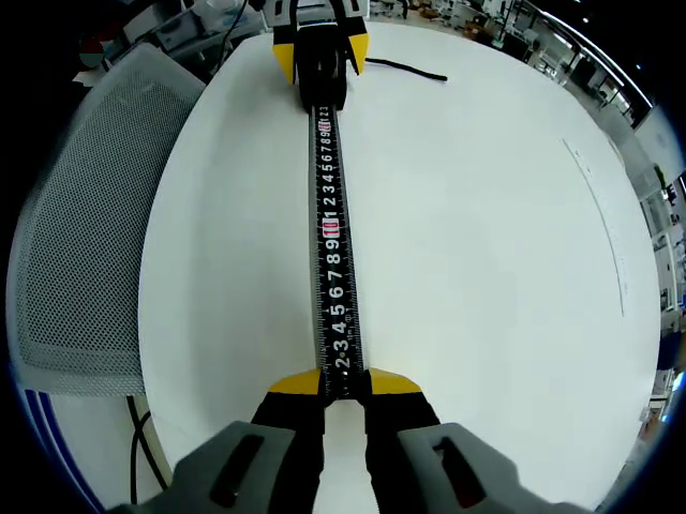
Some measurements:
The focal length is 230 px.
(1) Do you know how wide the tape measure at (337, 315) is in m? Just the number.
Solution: 0.025
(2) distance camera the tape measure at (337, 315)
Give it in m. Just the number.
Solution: 0.124
